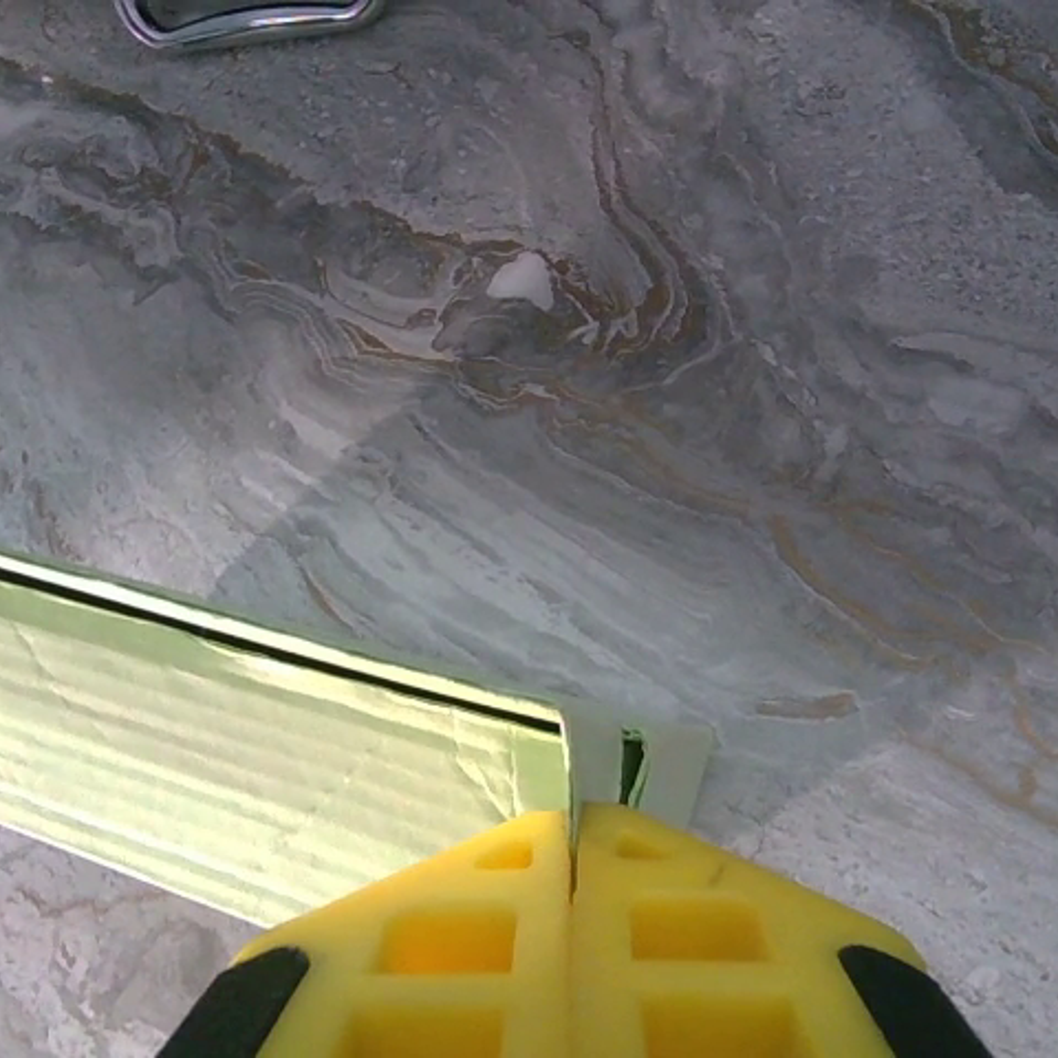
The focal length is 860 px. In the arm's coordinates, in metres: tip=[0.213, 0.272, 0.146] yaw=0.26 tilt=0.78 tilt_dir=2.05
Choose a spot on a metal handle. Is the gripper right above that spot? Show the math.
Metal handle: pixel (179, 38)
Going straight down, the gripper lands at: (682, 827)
Error right in the picture ≈ -0.161 m
Error up in the picture ≈ 0.270 m
Picture right, in the arm's axes = (cos(yaw), sin(yaw)) = (cos(0.26), sin(0.26)) = (0.966, 0.257)
Picture up, in the arm's axes = (-sin(yaw), cos(yaw)) = (-0.257, 0.966)
Move = error right × picture right + error up × picture up = -0.161 × (0.966, 0.257) + 0.270 × (-0.257, 0.966) = (-0.225, 0.219) m
New position = tip + move = (0.213, 0.272) + (-0.225, 0.219) = (-0.012, 0.491) m
Length of the move = √((-0.225)² + 0.219²) = 0.314 m
Lined up (within 0.02 m)? 0.314 ≥ 0.02, so no
